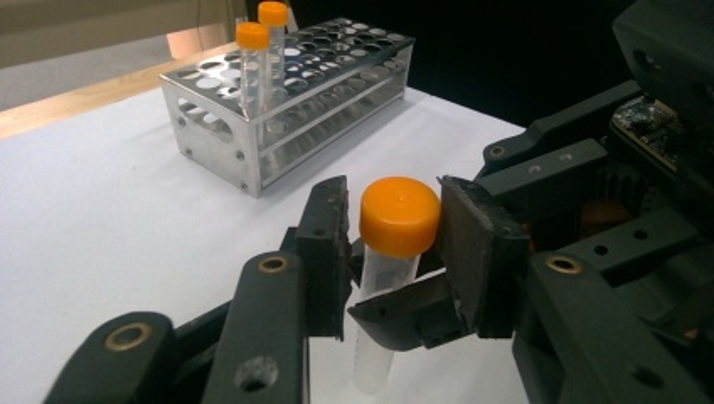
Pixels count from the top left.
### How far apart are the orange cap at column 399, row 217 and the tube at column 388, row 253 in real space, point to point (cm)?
1.1 cm

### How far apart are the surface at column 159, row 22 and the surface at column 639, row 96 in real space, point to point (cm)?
171.3 cm

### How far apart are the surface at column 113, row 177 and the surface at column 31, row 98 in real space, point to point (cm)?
191.9 cm

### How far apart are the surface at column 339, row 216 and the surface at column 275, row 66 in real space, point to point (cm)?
23.2 cm

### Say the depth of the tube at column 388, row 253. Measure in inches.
3.9 in

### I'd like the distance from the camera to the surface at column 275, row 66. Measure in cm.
28.3 cm

